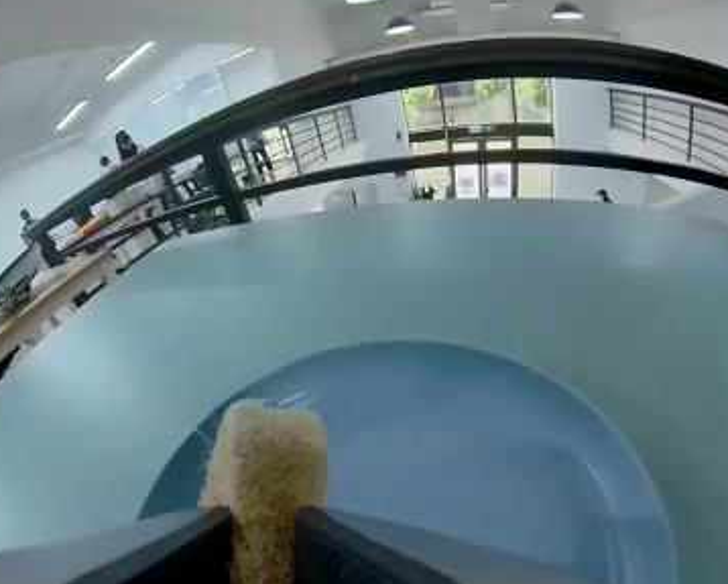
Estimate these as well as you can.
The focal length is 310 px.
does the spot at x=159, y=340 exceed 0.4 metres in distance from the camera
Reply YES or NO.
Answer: NO
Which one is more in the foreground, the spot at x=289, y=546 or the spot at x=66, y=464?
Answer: spot at x=289, y=546
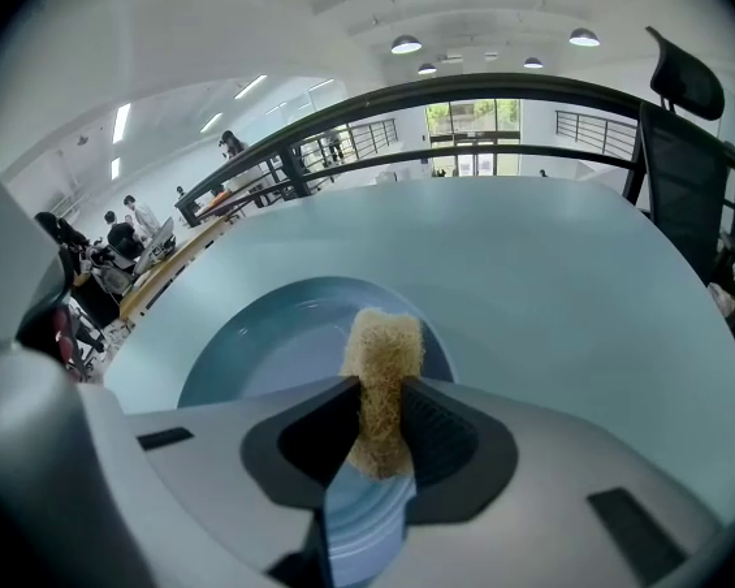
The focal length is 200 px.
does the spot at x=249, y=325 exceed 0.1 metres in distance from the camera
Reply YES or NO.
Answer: YES
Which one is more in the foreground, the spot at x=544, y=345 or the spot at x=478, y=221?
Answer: spot at x=544, y=345
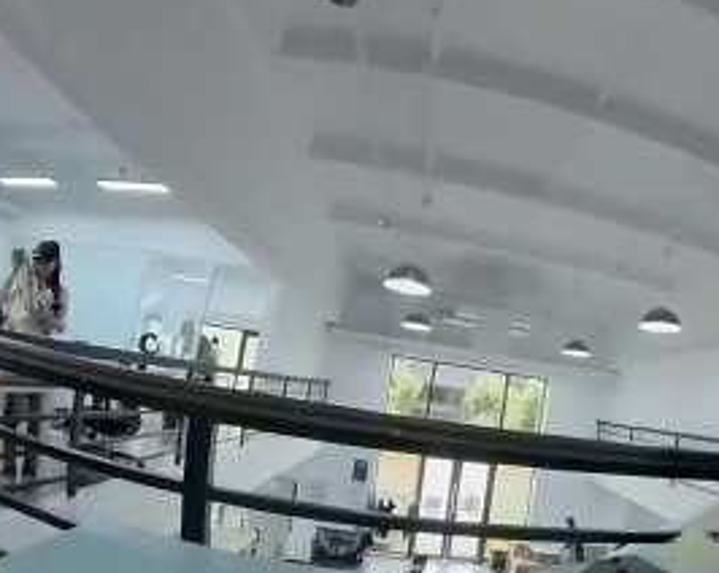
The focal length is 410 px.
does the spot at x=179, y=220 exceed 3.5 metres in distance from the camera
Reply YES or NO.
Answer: YES
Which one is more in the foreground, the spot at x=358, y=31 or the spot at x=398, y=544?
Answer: spot at x=358, y=31
